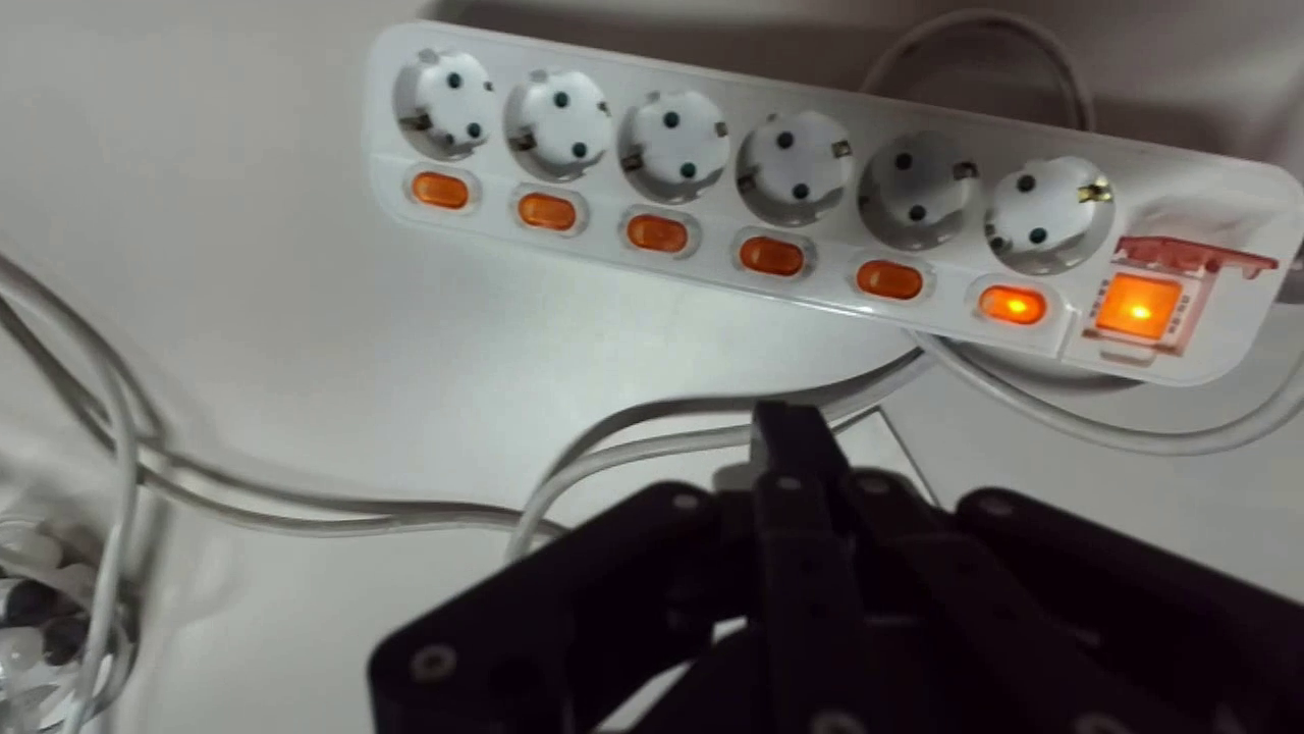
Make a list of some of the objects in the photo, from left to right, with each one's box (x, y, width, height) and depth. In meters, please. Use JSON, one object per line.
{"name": "white cable", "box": [0, 256, 919, 281], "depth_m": 0.375}
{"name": "white power strip", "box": [364, 22, 940, 363], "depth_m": 0.246}

